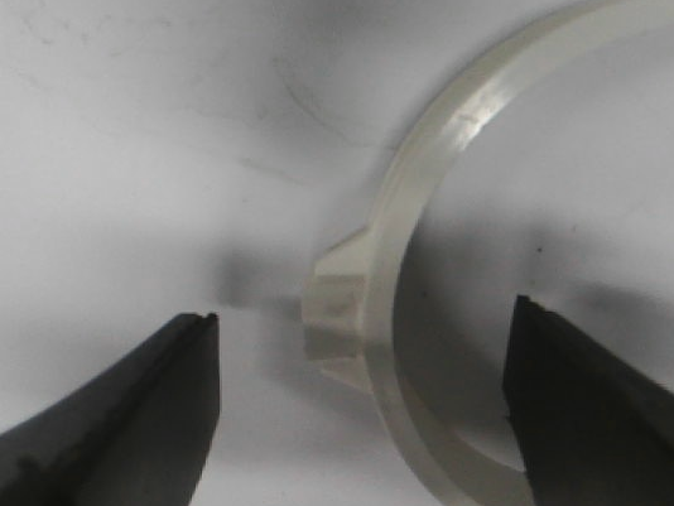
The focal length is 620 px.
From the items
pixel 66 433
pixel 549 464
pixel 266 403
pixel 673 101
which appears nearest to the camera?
pixel 66 433

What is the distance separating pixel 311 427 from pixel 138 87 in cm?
8.7

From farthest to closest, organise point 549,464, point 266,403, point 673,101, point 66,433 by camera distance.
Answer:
point 266,403 > point 673,101 > point 549,464 > point 66,433

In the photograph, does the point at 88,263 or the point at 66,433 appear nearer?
the point at 66,433

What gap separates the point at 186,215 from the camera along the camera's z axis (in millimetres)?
136

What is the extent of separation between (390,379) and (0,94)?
10.0 centimetres

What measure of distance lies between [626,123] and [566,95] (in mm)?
15

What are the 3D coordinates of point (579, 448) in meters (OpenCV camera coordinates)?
(0.036, 0.029, 0.094)

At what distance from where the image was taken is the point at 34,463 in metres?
0.070

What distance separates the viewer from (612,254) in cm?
13.9

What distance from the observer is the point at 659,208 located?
135mm

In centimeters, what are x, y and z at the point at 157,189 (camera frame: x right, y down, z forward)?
(-3.9, -1.4, 13.4)

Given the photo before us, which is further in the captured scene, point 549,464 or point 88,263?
point 88,263

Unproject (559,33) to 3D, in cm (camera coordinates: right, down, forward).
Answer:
(4.3, -4.3, 11.7)

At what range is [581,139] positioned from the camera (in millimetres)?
130

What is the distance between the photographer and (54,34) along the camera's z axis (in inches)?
4.89

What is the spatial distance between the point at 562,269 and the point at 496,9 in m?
0.059

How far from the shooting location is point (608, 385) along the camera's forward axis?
87mm

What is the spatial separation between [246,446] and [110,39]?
3.83 inches

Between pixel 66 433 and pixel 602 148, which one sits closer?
pixel 66 433

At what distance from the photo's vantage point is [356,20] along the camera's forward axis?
4.83 inches

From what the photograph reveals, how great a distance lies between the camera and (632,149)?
0.131m

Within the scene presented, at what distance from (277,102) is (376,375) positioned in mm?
61
